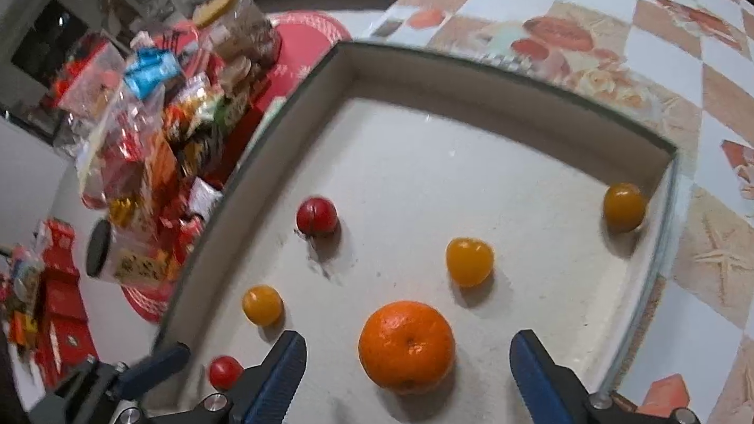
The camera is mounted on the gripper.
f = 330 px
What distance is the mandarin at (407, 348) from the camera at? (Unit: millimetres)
Roughly 116mm.
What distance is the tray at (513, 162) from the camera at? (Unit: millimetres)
Roughly 160mm.
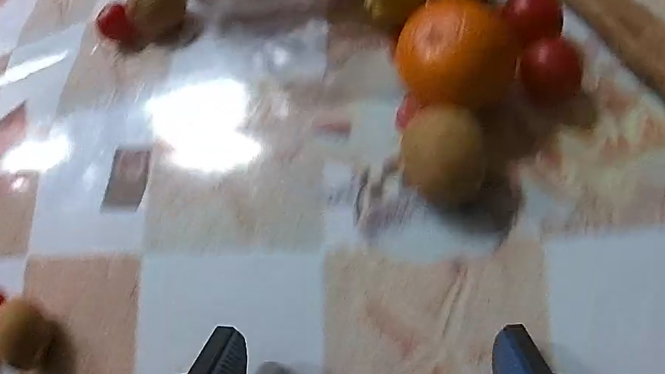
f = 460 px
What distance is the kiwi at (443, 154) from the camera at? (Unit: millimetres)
Roughly 120mm.
